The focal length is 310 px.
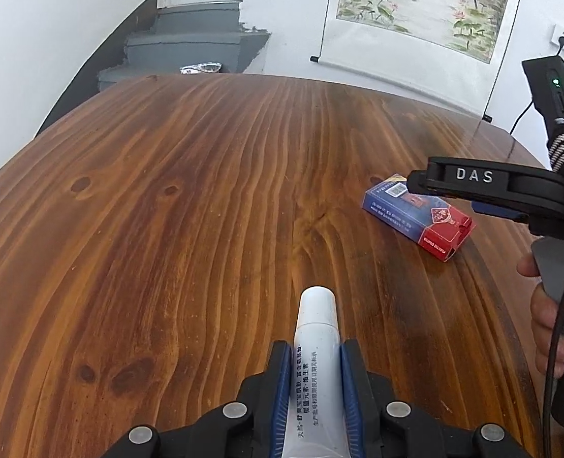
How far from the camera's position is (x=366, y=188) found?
11.75 inches

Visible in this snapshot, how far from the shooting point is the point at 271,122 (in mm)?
409

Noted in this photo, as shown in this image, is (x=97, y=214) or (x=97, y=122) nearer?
(x=97, y=214)

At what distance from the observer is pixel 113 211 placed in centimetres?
24.5

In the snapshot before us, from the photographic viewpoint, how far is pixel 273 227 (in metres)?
0.241

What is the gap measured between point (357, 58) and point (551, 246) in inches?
49.87

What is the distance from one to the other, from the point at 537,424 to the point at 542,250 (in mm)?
119

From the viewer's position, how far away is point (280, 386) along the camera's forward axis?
80mm

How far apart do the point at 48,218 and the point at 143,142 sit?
15.2 cm

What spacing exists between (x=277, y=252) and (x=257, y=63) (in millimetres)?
1394

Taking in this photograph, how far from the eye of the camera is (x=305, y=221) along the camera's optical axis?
0.249m

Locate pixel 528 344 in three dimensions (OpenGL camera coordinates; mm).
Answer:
(184, -81, -168)

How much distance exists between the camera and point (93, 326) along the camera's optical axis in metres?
0.161

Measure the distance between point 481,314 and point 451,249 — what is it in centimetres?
5.7

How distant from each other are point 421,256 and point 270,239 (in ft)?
0.396

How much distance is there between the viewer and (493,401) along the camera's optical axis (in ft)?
0.449

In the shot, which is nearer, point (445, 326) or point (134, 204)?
point (445, 326)

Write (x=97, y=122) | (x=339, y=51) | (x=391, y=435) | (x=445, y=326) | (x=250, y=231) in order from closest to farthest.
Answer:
(x=391, y=435) → (x=445, y=326) → (x=250, y=231) → (x=97, y=122) → (x=339, y=51)

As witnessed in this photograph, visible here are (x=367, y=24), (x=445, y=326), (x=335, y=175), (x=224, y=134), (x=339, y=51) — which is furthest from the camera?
(x=339, y=51)

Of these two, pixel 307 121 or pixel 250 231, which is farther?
pixel 307 121

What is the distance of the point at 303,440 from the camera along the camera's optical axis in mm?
75

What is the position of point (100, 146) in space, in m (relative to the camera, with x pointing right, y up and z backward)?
(-0.230, 0.111, -0.340)

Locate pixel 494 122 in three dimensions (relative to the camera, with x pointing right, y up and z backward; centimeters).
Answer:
(79.4, 44.4, -95.0)
